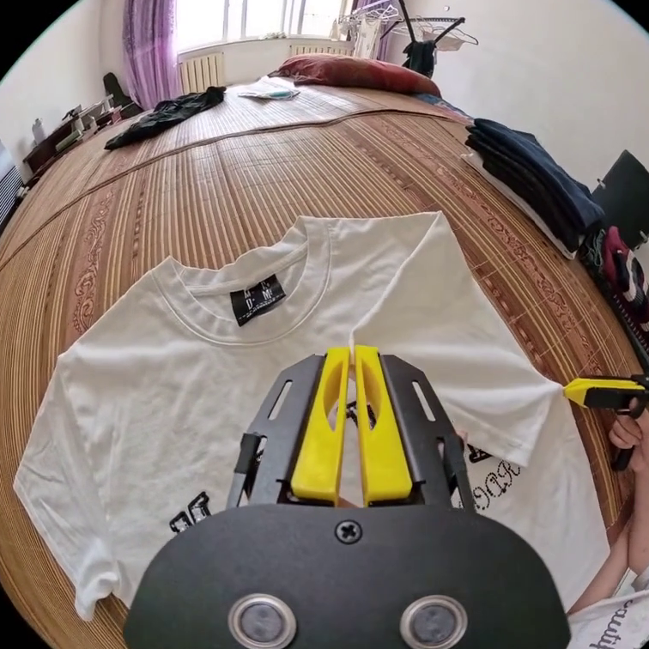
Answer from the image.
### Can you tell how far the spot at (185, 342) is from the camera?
Around 0.253 m.

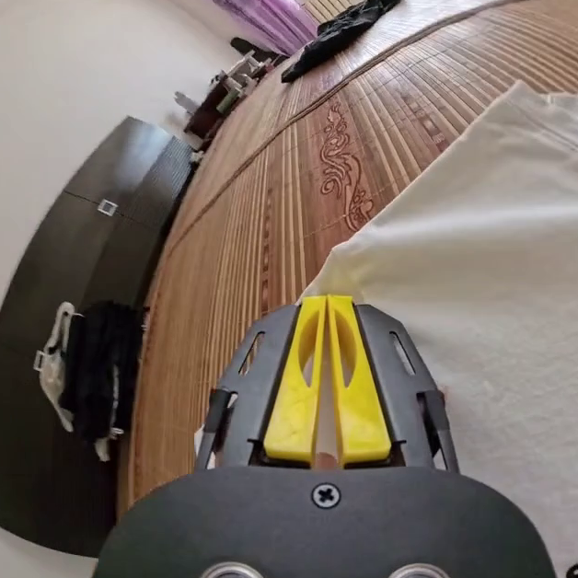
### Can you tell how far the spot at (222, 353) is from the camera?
Around 0.330 m.

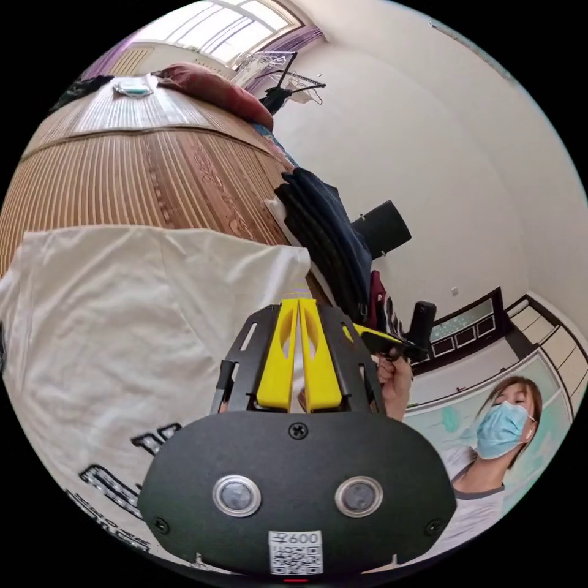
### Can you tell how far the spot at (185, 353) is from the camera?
Around 0.170 m.

